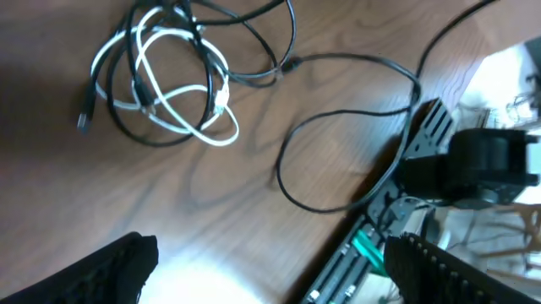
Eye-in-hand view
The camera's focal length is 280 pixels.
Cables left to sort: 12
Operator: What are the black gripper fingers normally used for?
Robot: grasping
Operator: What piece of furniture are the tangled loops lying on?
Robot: table
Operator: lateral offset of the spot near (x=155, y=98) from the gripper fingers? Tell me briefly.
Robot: For the spot near (x=155, y=98): 12.1 cm to the left.
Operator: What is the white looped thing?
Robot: a white cable
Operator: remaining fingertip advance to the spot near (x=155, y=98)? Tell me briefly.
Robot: Close to 21.0 cm.
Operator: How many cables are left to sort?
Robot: 12 cables
